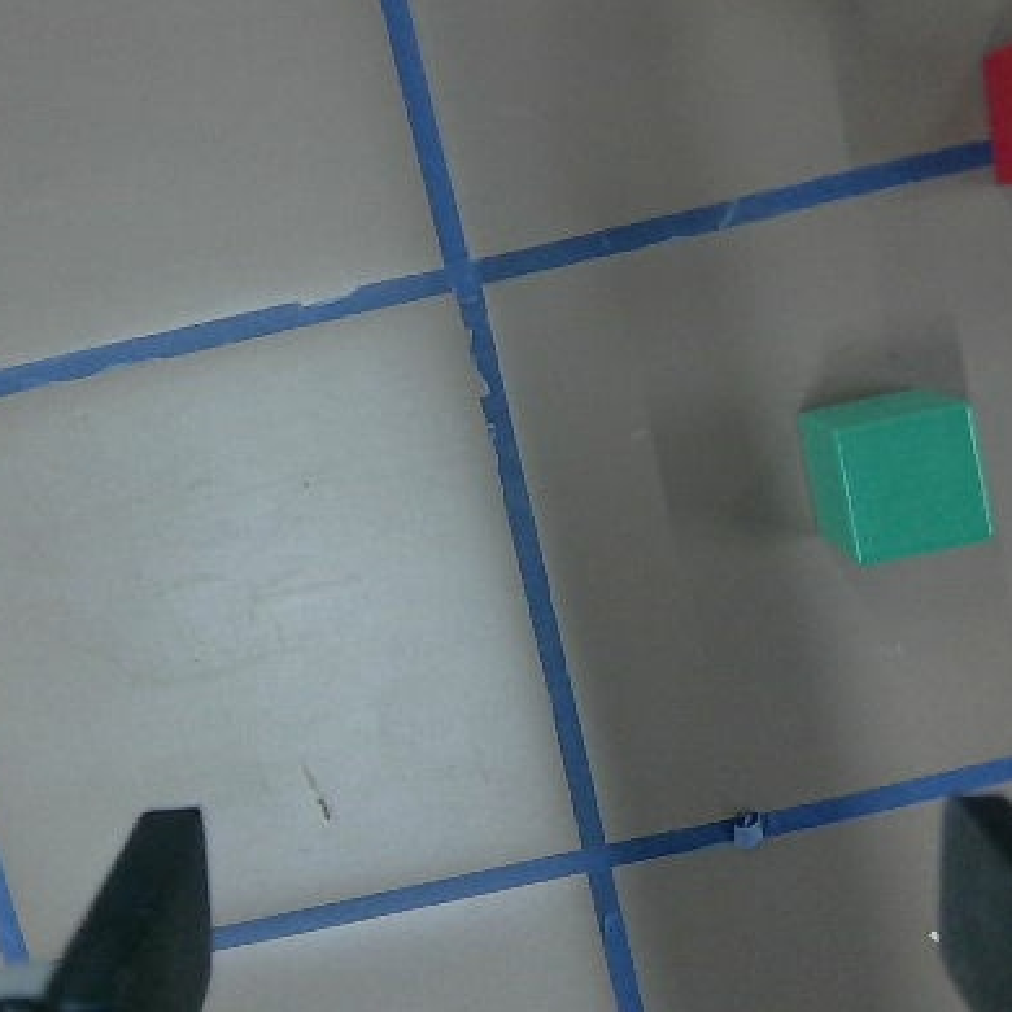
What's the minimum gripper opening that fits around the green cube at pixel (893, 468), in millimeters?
59 mm
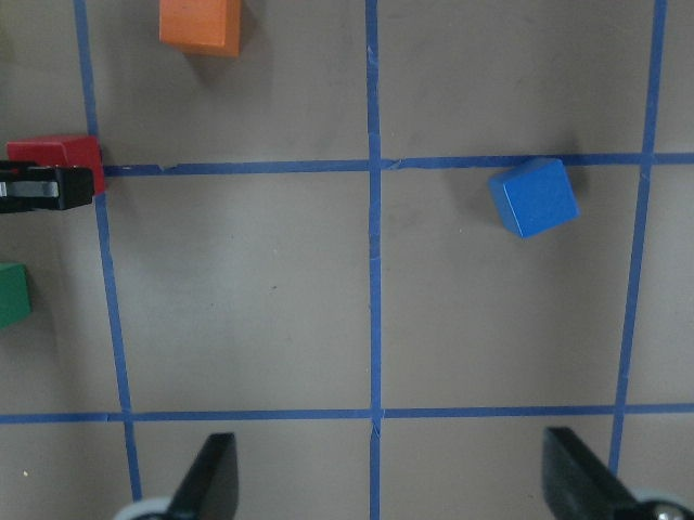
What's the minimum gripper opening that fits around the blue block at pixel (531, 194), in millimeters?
58 mm
